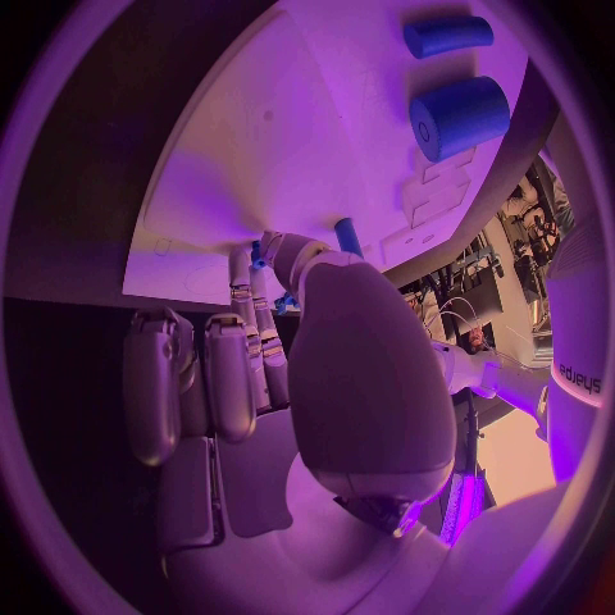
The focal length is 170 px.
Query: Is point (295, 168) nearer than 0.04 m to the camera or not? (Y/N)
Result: N
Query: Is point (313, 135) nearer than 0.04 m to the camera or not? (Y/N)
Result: N
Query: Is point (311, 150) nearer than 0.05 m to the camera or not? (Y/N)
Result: N
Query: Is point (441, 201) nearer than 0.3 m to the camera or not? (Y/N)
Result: Y
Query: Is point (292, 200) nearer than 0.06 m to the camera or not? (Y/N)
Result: N
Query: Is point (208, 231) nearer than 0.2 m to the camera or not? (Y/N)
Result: Y
